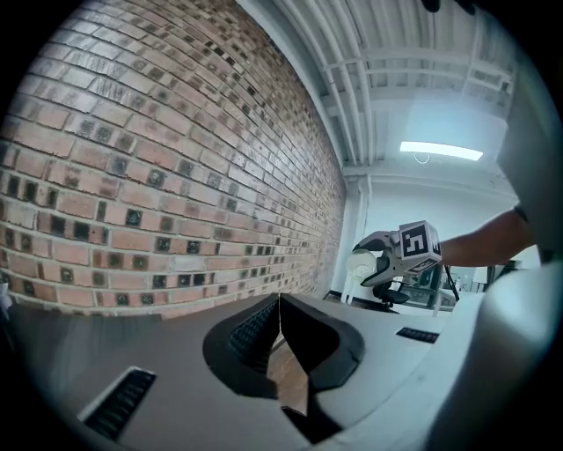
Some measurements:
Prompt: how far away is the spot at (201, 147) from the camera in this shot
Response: Estimated at 363 mm.

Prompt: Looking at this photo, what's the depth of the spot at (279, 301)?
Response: The depth is 101 mm.

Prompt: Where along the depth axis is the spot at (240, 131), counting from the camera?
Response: 473 mm from the camera.

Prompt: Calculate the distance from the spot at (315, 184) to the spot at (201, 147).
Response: Roughly 1010 mm.

